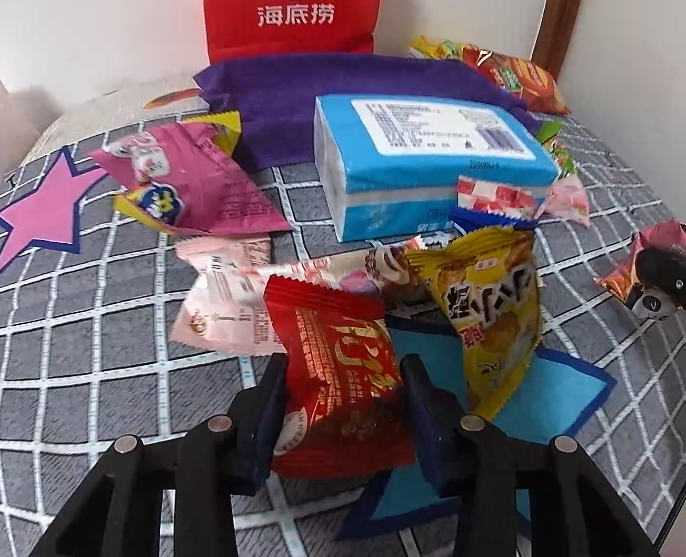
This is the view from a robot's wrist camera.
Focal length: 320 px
[request] Of the pale pink packets at pixel <229, 304> and point <526, 458>, which has the smaller depth? Tell me briefly.
[reply] It's point <526, 458>.
[request] Find the depth of the yellow snack packet at pixel <493, 315>. Tell me briefly.
[reply] 11.6 centimetres, roughly.
[request] Say the depth of the checked bed cover at pixel <87, 362>. Tell me briefly.
[reply] I'd estimate 12.7 centimetres.
[request] How far back from the lens is the red snack packet at pixel <345, 378>? Tell me briefly.
[reply] I'd say 9.6 centimetres.
[request] How far is point <526, 458> to the red snack packet at pixel <345, 378>? Tell me briefly.
[reply] Looks like 5.9 centimetres.
[request] Point <290, 281> — depth? Tell me briefly.
[reply] Point <290, 281> sits about 11.5 centimetres away.
[request] quick q: point <306, 34> under 48 centimetres from the cam? True or false?
[reply] True.
[request] Estimate how far from the lens point <274, 177> is. Tell me briefly.
[reply] Roughly 22.3 centimetres from the viewpoint.
